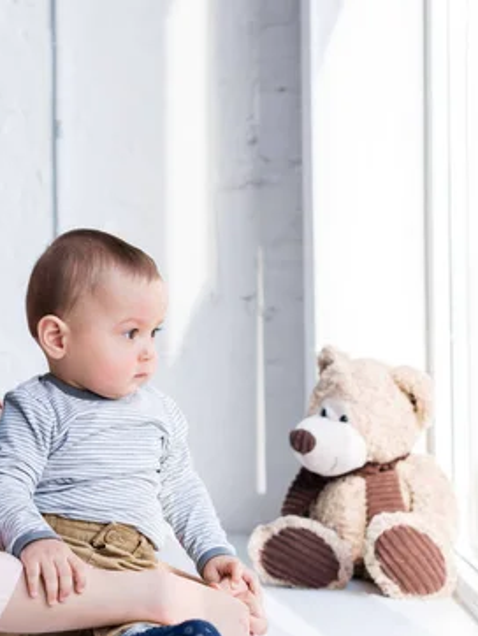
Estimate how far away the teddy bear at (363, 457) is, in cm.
142.7
